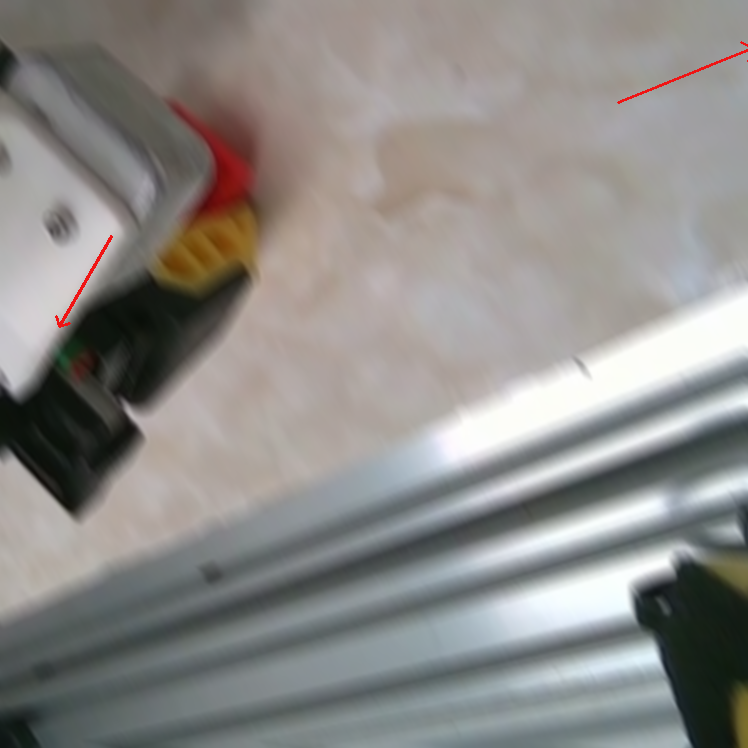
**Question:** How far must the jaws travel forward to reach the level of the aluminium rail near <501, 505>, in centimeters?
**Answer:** about 16.3 cm

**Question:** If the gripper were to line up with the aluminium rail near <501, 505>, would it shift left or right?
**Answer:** right

